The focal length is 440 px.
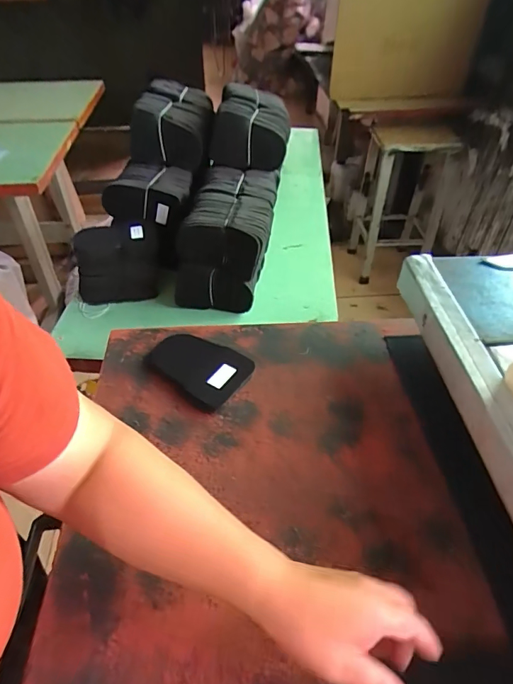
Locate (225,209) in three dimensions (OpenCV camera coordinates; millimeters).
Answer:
(-53, -229, 757)

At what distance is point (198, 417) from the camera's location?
0.58 m

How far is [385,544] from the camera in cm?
46.5

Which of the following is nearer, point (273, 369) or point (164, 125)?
point (273, 369)

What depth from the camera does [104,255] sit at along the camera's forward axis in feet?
2.55

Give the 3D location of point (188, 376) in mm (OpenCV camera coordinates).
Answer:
(-94, 47, 602)

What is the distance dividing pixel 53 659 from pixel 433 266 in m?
0.61

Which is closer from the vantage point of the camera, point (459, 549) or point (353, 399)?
point (459, 549)

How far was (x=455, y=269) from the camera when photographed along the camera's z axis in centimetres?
60.7

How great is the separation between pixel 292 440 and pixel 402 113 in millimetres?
1635

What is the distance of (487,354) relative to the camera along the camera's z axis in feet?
1.60

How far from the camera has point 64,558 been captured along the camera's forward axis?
0.45 meters

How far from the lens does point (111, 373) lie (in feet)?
2.07

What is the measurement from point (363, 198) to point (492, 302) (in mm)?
1742

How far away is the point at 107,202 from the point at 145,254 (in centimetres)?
16.2

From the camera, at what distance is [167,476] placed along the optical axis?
0.38 m

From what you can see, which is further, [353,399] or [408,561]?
[353,399]

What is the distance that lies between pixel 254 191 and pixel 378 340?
0.36 meters

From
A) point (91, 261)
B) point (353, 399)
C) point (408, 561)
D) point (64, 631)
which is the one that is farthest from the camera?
point (91, 261)

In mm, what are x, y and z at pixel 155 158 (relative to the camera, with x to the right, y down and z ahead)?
(-202, -369, 882)

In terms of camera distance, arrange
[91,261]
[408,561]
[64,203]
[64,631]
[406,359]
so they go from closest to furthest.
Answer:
[64,631] < [408,561] < [406,359] < [91,261] < [64,203]

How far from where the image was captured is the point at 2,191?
1.25 meters

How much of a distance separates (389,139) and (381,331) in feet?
4.40
